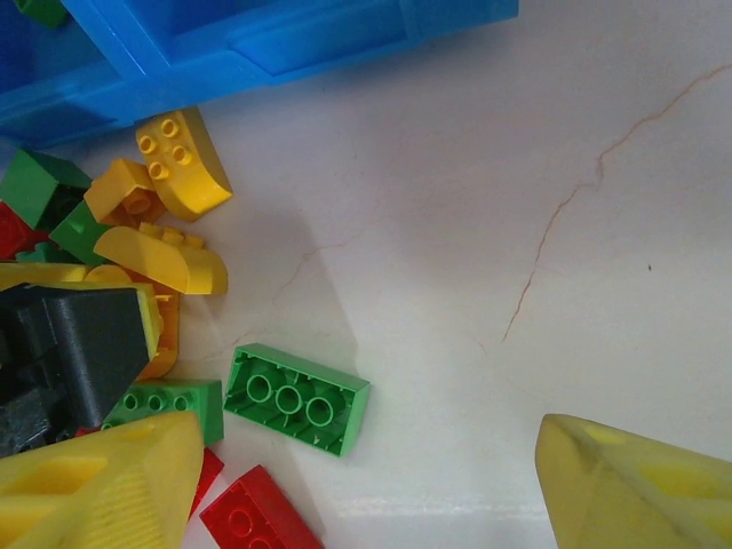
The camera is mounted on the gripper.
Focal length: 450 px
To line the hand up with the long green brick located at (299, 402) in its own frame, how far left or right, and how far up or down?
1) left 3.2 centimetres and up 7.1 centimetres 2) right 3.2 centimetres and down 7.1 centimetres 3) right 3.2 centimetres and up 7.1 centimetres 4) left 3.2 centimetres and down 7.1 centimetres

4) left 3.2 centimetres and down 7.1 centimetres

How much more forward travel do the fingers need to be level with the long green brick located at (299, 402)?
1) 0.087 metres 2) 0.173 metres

1) 0.087 metres

